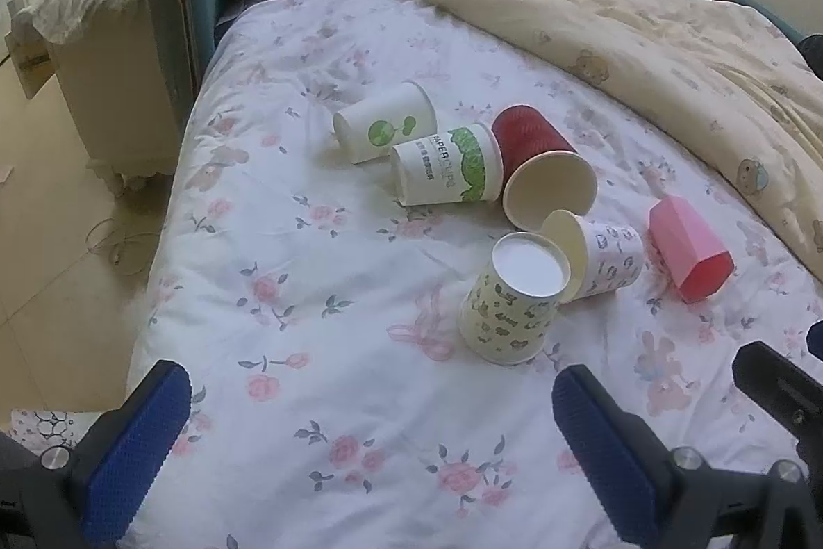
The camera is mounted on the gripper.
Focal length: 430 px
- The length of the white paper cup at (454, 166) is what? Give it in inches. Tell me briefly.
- around 3.6 in
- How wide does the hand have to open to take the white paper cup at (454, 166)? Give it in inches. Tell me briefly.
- The white paper cup at (454, 166): about 2.3 in.
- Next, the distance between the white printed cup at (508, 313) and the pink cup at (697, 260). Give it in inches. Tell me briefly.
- approx 8.2 in
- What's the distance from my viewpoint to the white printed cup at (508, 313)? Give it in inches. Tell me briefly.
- 10.1 in from the camera.
